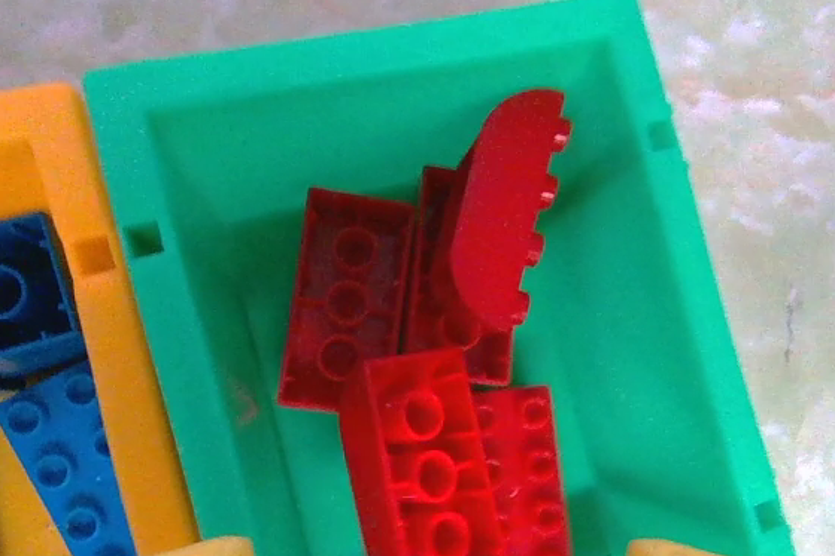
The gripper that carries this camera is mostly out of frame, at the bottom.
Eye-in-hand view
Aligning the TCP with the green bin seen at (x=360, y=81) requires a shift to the left.
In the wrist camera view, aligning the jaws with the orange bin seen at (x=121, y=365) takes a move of 6.1cm to the left and 1.5cm up.
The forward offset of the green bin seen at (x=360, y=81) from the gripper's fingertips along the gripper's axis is 6.5cm.
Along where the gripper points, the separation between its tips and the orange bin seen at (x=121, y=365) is 2.5cm.
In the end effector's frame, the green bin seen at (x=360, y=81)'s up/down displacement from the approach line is 6.2cm up.
